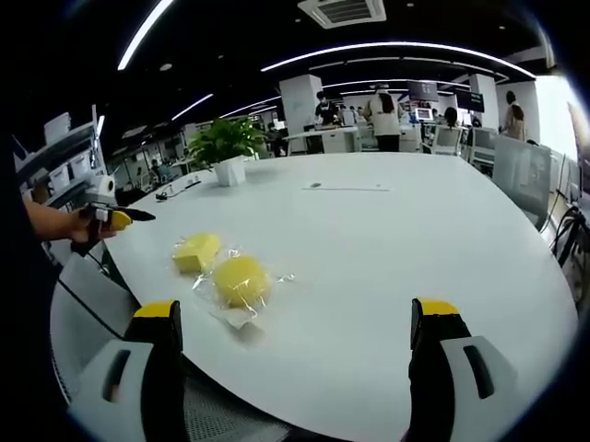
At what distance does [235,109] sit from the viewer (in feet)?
17.448

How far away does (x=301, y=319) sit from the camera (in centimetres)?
21.8

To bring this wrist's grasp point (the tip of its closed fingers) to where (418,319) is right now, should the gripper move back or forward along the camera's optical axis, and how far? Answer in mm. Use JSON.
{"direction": "back", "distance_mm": 54}

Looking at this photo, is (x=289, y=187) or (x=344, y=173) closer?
(x=289, y=187)

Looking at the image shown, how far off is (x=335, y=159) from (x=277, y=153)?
12.661 feet

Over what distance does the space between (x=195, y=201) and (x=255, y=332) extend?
78.3cm

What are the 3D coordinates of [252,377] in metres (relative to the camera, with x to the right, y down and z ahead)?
(-0.047, 0.168, 0.149)

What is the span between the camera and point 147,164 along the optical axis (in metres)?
4.638

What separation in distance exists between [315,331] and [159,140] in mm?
6991

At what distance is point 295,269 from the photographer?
0.310m

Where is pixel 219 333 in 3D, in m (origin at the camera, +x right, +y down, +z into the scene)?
(-0.099, 0.151, 0.206)

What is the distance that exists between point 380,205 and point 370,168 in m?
0.421

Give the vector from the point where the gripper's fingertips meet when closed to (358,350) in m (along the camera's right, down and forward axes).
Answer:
(0.054, 0.085, 0.036)

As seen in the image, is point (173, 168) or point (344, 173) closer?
point (344, 173)

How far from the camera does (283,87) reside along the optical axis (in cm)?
466.6

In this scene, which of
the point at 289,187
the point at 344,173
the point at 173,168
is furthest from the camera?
the point at 173,168

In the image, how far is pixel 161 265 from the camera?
367mm

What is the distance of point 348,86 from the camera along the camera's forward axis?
5149 mm

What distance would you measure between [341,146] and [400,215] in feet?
9.472

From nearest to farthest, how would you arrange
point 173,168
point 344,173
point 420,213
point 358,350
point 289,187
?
point 358,350 < point 420,213 < point 289,187 < point 344,173 < point 173,168

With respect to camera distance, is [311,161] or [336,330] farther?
[311,161]

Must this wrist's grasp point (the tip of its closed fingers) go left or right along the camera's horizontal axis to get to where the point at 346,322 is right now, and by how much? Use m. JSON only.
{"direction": "right", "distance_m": 0.047}

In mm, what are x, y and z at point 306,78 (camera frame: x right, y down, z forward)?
(275, -3805, 4332)

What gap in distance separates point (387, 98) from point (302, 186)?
2282 millimetres

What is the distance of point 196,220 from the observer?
0.591 meters

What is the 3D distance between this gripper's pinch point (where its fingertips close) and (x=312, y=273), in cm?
17.1

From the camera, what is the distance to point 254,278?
0.256 meters
